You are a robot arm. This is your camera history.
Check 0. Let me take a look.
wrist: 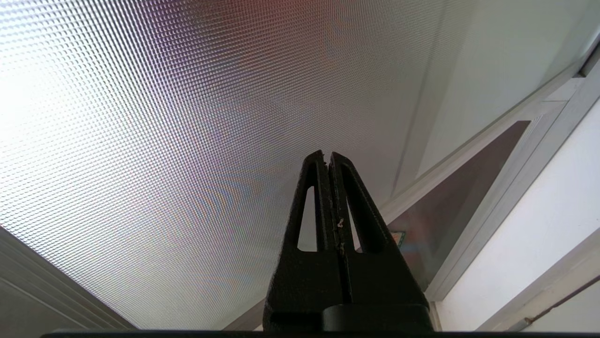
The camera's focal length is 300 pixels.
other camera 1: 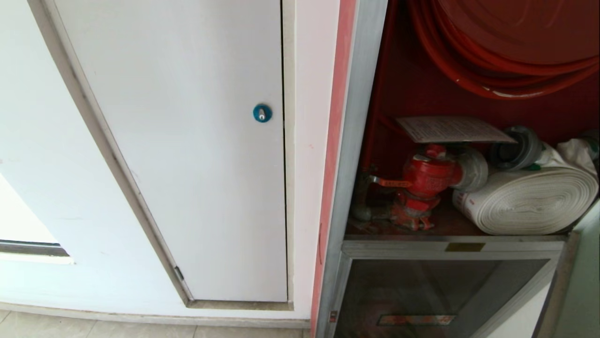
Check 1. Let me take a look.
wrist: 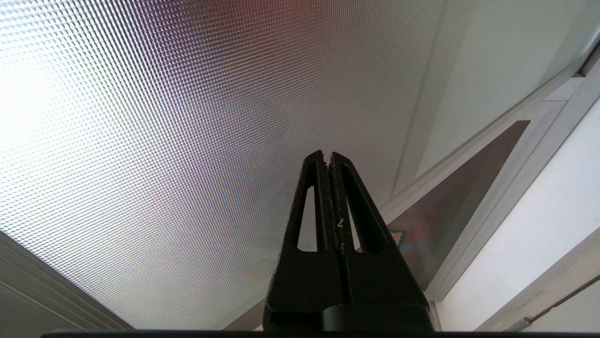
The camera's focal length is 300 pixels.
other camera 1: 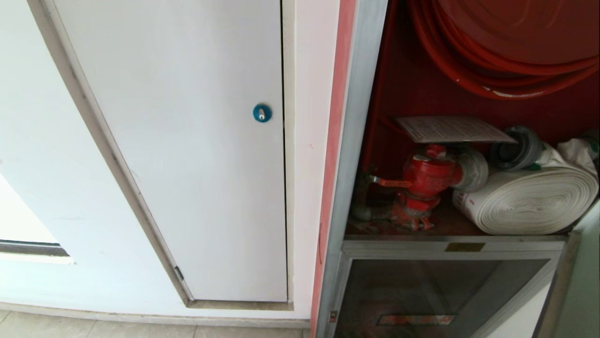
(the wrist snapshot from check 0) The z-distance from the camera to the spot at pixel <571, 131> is 46.7 centimetres.
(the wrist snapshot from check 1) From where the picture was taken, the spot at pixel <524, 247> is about 59.6 centimetres away.
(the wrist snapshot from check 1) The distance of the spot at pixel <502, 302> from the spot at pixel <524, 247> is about 16.1 centimetres.
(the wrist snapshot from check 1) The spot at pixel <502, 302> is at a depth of 67.1 centimetres.
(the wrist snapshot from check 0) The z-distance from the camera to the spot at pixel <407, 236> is 70.3 centimetres.
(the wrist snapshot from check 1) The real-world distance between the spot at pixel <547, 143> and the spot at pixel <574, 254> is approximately 18.4 centimetres.
